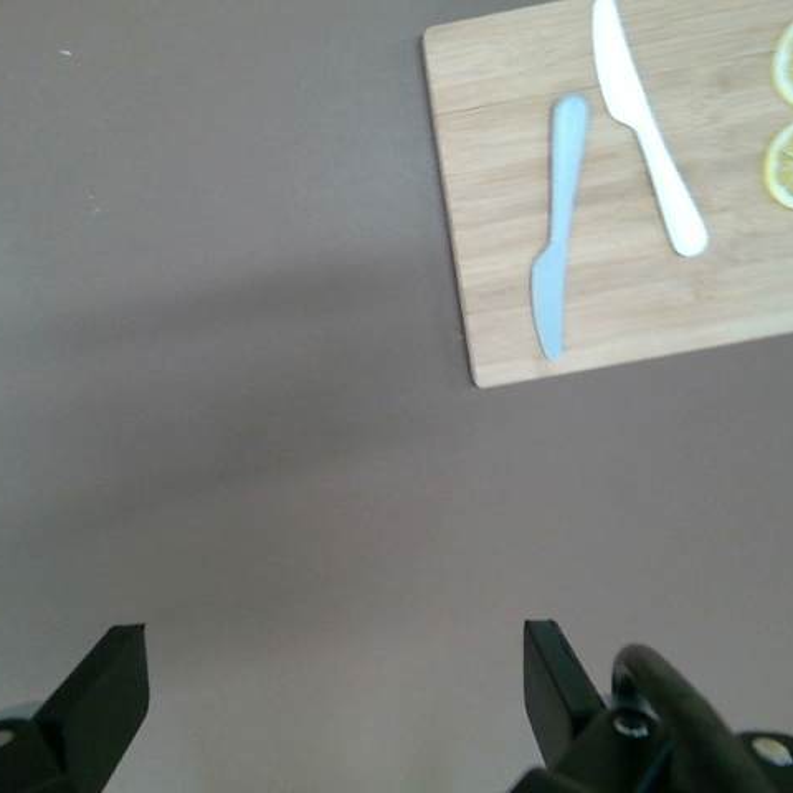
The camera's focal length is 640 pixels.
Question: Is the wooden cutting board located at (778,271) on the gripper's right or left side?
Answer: right

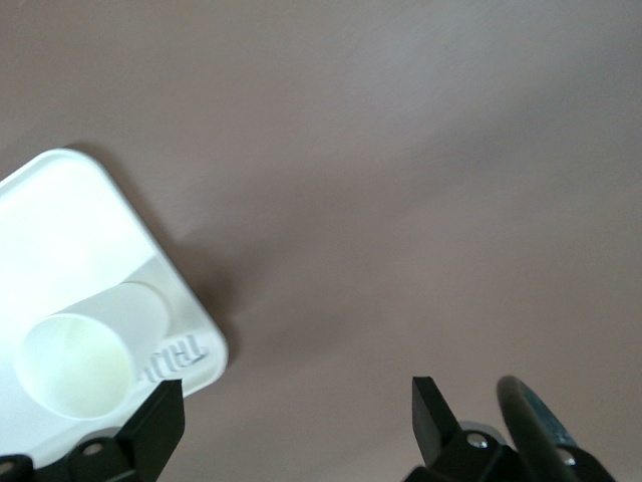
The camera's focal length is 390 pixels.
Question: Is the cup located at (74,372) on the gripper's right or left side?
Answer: left

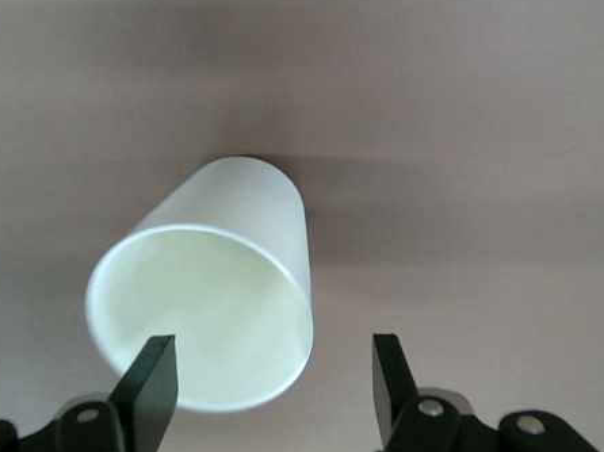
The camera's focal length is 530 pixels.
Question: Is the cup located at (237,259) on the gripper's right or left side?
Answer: left

